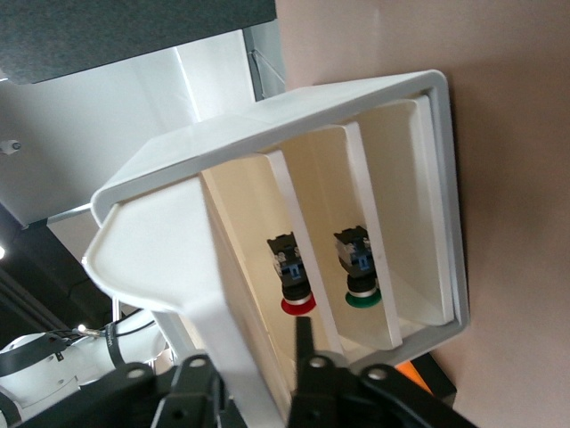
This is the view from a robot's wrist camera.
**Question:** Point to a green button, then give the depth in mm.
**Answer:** (361, 285), 351 millimetres

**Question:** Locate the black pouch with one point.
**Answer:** not in view

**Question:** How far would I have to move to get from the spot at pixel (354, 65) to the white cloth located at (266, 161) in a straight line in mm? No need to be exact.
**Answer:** not in frame

